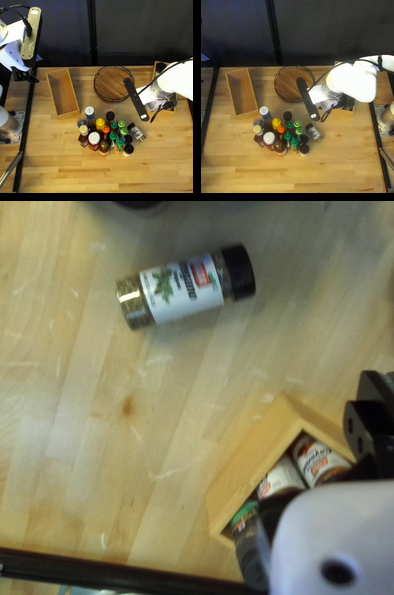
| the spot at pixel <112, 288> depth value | 337 mm. |
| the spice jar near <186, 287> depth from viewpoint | 304 mm. |
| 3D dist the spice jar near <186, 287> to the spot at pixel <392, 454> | 229 mm. |
